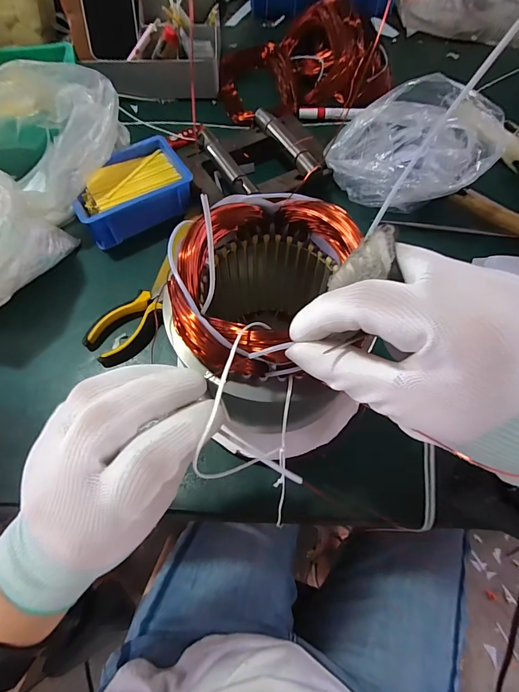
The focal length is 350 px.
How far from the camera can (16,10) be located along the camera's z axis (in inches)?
21.11

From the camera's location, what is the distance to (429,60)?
26.78 inches

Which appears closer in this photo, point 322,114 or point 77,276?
point 77,276

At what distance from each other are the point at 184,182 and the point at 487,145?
365 mm

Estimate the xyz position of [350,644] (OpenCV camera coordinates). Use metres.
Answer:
(0.117, 0.385, 0.448)

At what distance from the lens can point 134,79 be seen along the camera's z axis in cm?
54.7

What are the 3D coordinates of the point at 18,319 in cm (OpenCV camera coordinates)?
(-28.4, -3.1, 40.2)

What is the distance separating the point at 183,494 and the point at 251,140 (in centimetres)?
47.4

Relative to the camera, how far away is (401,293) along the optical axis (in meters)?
0.14

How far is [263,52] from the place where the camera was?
58.9 centimetres

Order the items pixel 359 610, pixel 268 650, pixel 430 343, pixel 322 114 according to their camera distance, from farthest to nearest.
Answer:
pixel 322 114, pixel 359 610, pixel 268 650, pixel 430 343

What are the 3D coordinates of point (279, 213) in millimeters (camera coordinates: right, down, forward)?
(15, -99, 259)

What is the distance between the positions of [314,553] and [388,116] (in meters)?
0.97

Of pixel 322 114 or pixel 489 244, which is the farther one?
pixel 322 114

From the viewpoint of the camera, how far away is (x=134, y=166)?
442 mm

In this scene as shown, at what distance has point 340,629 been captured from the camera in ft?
1.54

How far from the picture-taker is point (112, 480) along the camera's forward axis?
14.0cm

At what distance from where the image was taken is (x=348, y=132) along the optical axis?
0.46 meters

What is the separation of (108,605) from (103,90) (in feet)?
1.70

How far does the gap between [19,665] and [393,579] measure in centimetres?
46.1

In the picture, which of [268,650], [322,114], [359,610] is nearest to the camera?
[268,650]

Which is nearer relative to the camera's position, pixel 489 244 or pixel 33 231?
pixel 33 231

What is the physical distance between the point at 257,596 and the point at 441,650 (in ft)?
0.79
